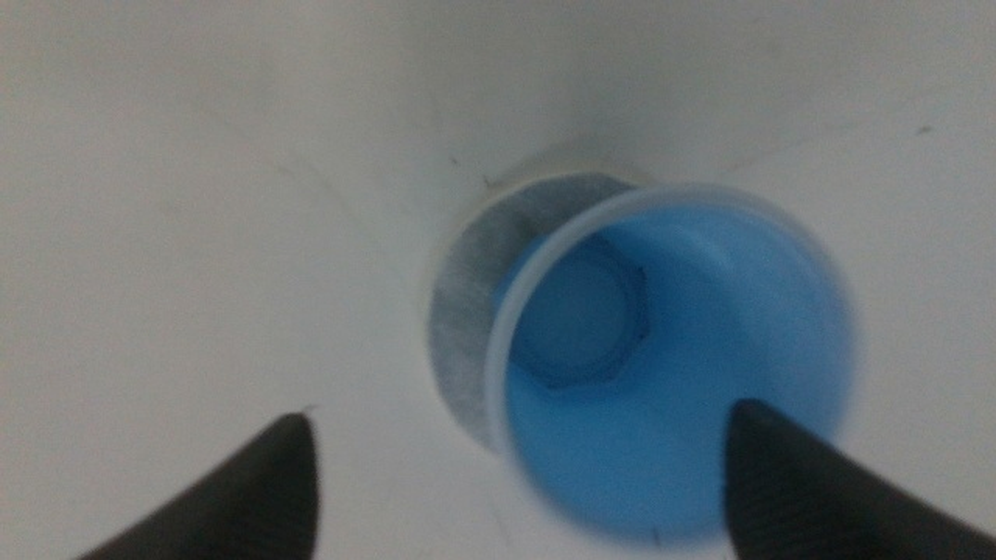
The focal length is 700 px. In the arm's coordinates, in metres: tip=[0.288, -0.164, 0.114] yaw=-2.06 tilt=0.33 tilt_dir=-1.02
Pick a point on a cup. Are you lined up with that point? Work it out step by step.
Cup: at (669, 358)
Where the gripper would land: (466, 356)
Error right in the image ≈ 0.058 m
Error up in the image ≈ -0.003 m
Image right, in the arm's axes = (cos(yaw), sin(yaw)) = (cos(-2.06), sin(-2.06)) = (-0.470, -0.883)
Image up, in the arm's axes = (-sin(yaw), cos(yaw)) = (0.883, -0.470)
Move = error right × image right + error up × image up = 0.058 × (-0.470, -0.883) + (-0.003) × (0.883, -0.470) = (-0.030, -0.050) m
Goal = tip + move = (0.288, -0.164) + (-0.030, -0.050) = (0.258, -0.214) m
Length of the move = √((-0.030)² + (-0.050)²) = 0.058 m
Lined up (within 0.02 m)? 0.058 ≥ 0.02, so no
